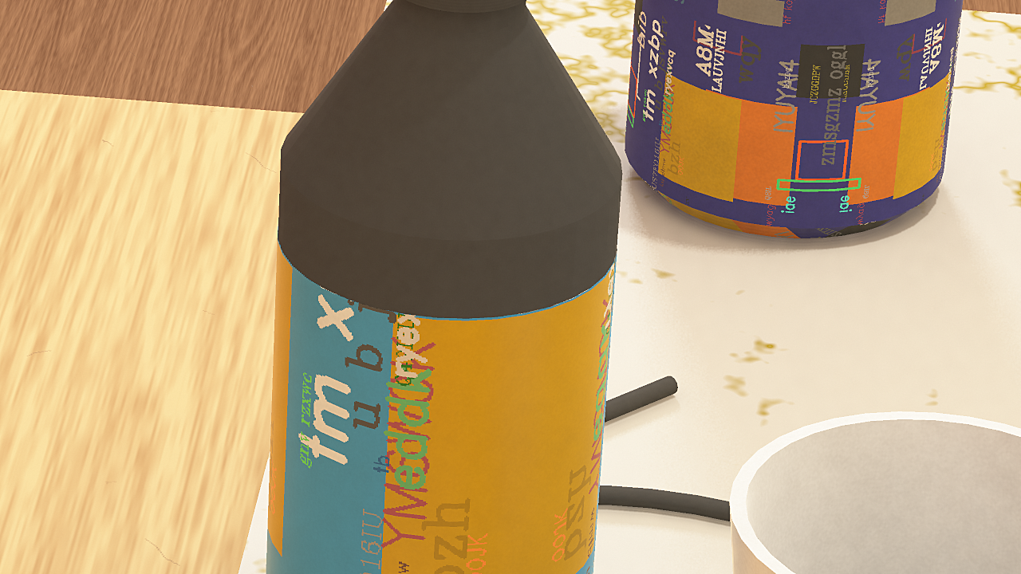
Input: Work out how far the surface at (61, 394) is from the camera's viewpoint. Answer in meters. Round it.
Output: 1.06
Input: how far is the surface at (758, 567) from the surface at (61, 394) in real life
Answer in meters. Round it.
Output: 0.28
Input: What's farther from the viewpoint: the surface at (226, 152) or the surface at (456, 98)?
Output: surface at (226, 152)
Input: depth from camera for the surface at (758, 567)
Answer in meters. Round it.
Output: 0.82
Input: Depth reading at the surface at (726, 552) (meters)? Round it.
Output: 1.01
